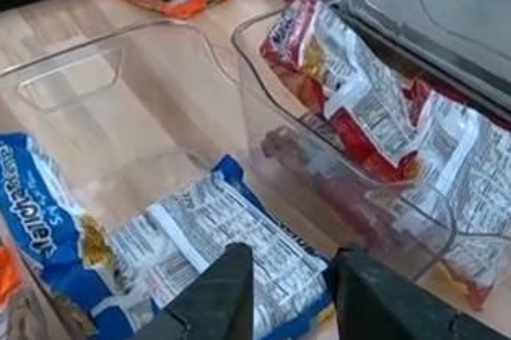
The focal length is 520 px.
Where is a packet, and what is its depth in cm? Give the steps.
Position in the image: (56, 231)
Endpoints: (23, 254), (88, 214)
Apparent span = √((88 - 23)² + (254 - 214)²) = 76 px
True span ≈ 3.2 cm
Distance = focal length · true span / apparent span = 520 · 3.2 / 76 = 21.9 cm
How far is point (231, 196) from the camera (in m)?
0.334
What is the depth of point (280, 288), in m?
0.280
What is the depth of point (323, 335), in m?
0.305
